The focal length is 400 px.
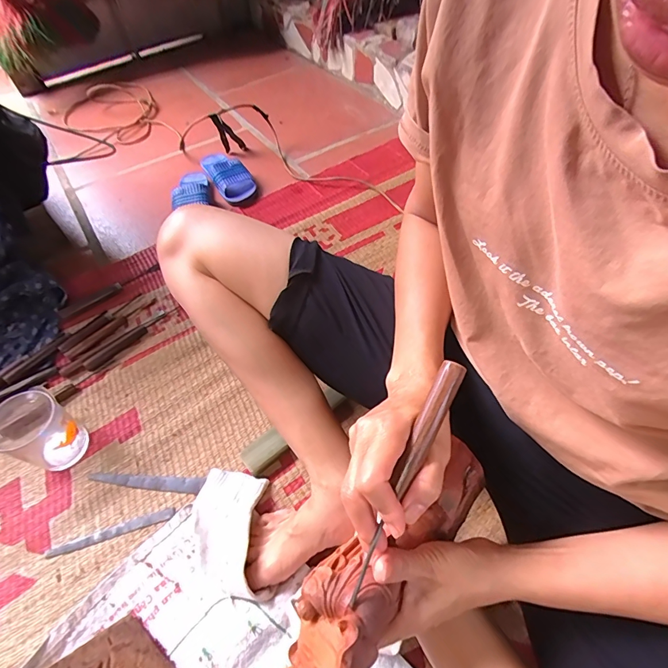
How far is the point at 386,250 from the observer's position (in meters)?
0.832

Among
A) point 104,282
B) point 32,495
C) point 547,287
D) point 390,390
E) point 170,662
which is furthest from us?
point 104,282

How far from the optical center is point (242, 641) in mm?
442

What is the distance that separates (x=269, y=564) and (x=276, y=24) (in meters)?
1.941

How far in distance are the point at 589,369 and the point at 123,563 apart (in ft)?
1.820

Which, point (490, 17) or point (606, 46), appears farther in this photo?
point (490, 17)

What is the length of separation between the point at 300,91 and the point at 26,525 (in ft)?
4.612

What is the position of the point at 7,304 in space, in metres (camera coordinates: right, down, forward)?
(-0.605, -0.055, 0.735)

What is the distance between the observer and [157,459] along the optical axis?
1.913ft

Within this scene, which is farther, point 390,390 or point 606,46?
point 390,390

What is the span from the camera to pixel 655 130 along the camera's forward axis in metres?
0.170

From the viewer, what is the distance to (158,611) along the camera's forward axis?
467 millimetres

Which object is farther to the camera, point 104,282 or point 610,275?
point 104,282

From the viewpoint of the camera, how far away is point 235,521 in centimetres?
49.8

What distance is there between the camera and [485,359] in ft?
1.050

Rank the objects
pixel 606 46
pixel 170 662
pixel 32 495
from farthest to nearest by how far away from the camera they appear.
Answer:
pixel 32 495 > pixel 170 662 > pixel 606 46

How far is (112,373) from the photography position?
26.56 inches

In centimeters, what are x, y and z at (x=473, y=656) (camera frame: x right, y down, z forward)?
(11.4, 26.2, 32.3)

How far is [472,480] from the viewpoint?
0.362 metres

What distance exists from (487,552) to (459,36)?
353 mm

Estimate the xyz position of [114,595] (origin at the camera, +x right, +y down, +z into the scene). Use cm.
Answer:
(-26.3, 31.4, 47.6)

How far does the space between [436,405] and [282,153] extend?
99.1 centimetres

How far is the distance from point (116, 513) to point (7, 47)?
56.92 inches
